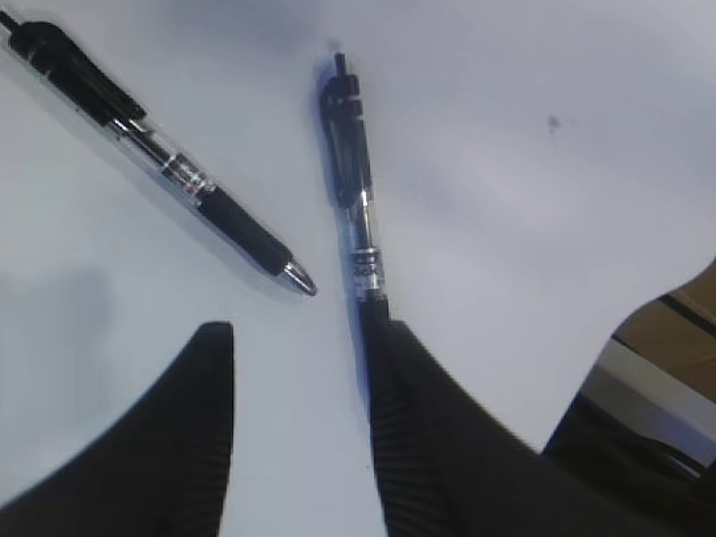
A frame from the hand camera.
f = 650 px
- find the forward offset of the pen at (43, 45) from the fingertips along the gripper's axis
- Around 125 mm.
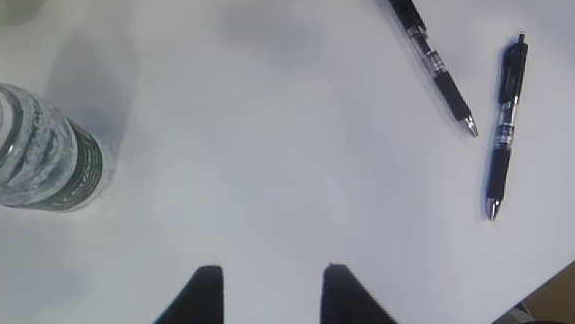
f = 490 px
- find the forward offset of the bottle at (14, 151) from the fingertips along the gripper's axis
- Around 121 mm.
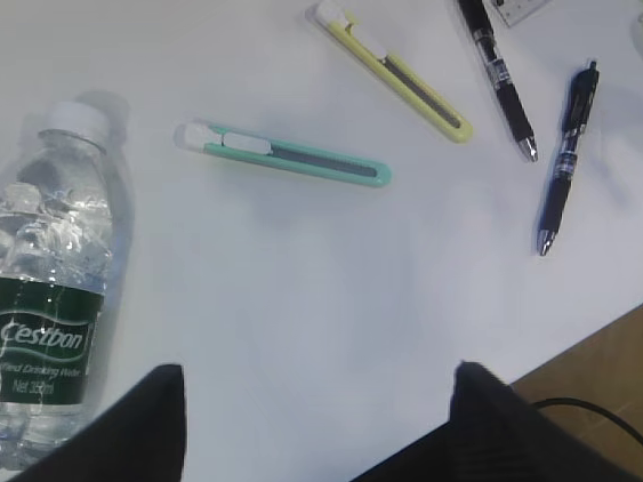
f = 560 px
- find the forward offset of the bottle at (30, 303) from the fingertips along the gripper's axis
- Around 128 mm.
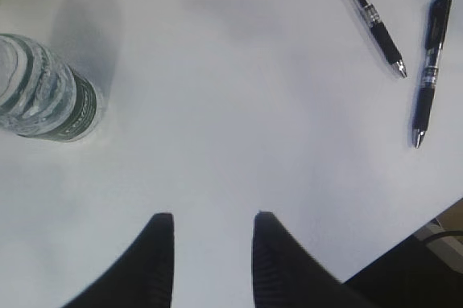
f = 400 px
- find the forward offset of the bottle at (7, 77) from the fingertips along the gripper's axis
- Around 112 mm.
